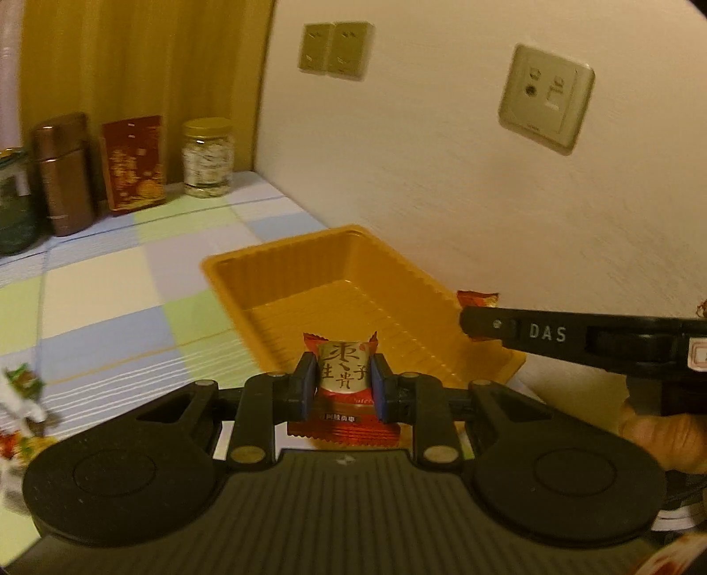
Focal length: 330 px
The photo places the red-and-silver candy at pixel [343, 376] at a depth of 14.1cm.
The z-distance from the camera to the cream wall at pixel [464, 186] is 34.1cm.
The gold-lidded jar at pixel [207, 157] lies at roughly 52.8cm from the camera.
The real-world distance between the gold-lidded jar at pixel [207, 157] and the red-and-silver candy at pixel [343, 376] is approximately 52.7cm.
The surface at [105, 193] sits deeper in the scene than the surface at [343, 420], by 34.2cm.
In camera coordinates, the yellow curtain at pixel [132, 58] has a depth of 39.9cm.
The depth at the orange tray at pixel [353, 288] is 43.0cm.
